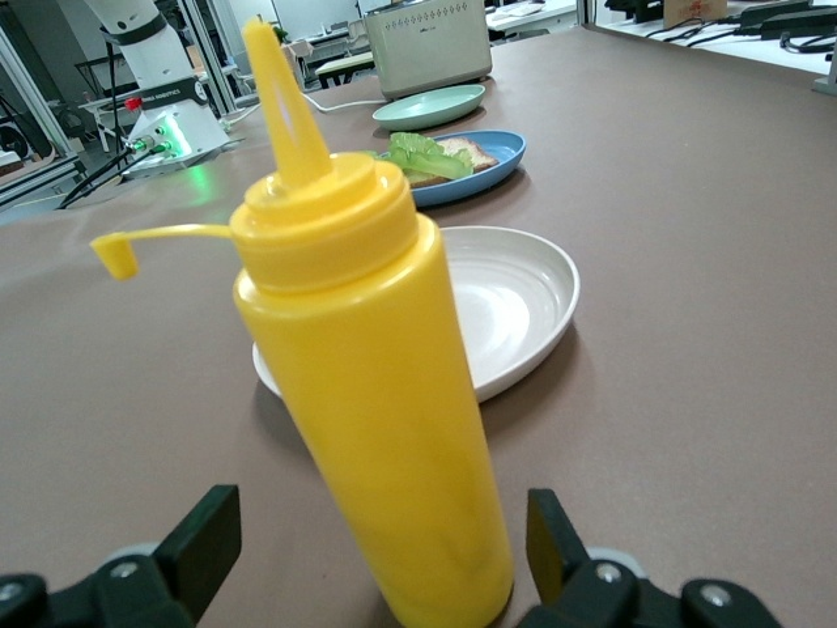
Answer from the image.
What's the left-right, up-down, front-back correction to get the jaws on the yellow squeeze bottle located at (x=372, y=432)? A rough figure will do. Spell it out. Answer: left zero centimetres / up four centimetres / back five centimetres
